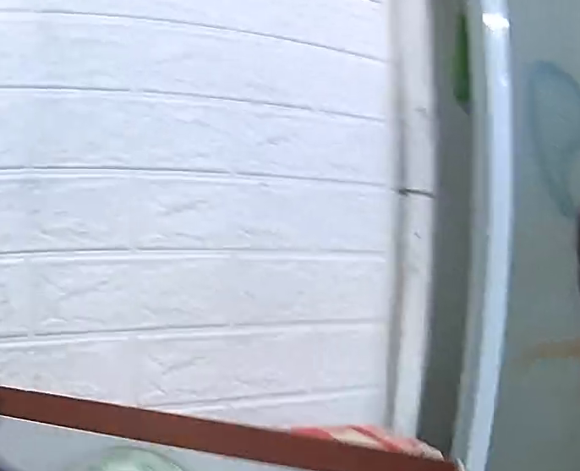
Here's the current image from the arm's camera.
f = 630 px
What's the camera depth reading for point [548, 240]? Write numbers in words.
Answer: eighty-five centimetres
what's the real distance point [359, 365] to point [81, 381]
Write numbers in words.
Answer: thirty-two centimetres
How far does point [319, 238] lie from the point of view of this shot? Write numbers in words.
Answer: sixty-nine centimetres
Measure the straight-line distance from point [549, 268] to point [548, 240]. Write numbers in words.
Answer: four centimetres
Between point [272, 315] and point [14, 233], how far is it? Write numbers in words.
Answer: twenty-eight centimetres
